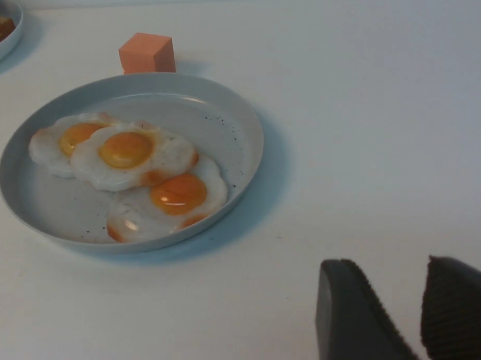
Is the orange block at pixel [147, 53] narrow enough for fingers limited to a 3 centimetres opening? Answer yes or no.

No

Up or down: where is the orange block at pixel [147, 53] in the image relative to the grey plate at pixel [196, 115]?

Up

